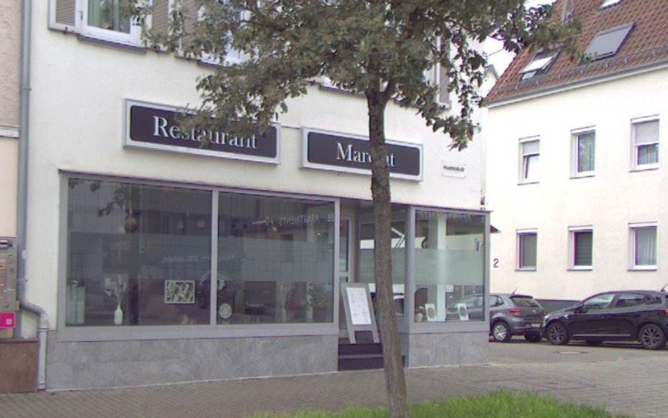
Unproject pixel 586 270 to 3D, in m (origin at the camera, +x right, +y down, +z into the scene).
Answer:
(7.79, 1.93, 24.74)

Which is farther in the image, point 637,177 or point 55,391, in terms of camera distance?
point 637,177

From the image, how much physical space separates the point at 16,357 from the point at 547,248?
2062cm

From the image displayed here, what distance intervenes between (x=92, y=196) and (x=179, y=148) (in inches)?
186

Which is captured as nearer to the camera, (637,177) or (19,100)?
(19,100)

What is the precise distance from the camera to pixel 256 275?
34.4 feet

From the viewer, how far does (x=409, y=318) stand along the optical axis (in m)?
12.4

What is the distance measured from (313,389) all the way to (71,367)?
306 centimetres

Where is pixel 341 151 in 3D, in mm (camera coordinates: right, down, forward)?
(78, -849, 11656)

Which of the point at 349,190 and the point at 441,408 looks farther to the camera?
the point at 349,190

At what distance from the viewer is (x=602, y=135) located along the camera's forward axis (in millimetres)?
24711

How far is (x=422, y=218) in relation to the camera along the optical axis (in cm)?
1317

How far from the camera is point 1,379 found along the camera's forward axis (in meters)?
8.05

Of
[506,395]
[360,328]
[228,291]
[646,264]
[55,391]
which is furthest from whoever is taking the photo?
[646,264]

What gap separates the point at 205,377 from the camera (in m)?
9.58

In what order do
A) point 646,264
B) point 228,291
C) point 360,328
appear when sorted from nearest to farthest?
1. point 228,291
2. point 360,328
3. point 646,264

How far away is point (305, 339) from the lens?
36.0 feet

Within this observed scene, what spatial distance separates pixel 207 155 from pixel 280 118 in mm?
1387

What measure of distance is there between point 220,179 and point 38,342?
3.30 m

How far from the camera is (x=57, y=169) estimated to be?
8.70m

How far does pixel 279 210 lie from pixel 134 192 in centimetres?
356

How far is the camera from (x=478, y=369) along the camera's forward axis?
11834mm

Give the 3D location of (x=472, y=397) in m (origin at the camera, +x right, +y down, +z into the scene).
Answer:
(1.54, 2.05, 8.55)
